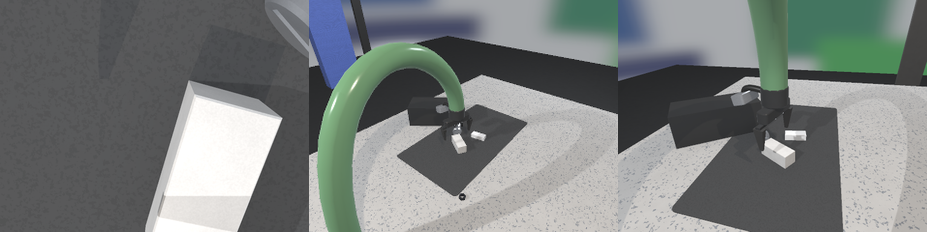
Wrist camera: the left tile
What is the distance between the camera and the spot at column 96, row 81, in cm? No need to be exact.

roughly 14 centimeters

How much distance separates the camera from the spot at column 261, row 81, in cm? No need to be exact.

roughly 14 centimeters

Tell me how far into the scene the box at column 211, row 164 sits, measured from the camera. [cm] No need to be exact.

roughly 12 centimeters

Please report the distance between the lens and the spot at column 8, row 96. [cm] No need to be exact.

roughly 15 centimeters

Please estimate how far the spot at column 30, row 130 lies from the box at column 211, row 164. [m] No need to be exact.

roughly 0.09 meters

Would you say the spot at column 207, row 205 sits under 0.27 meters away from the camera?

yes

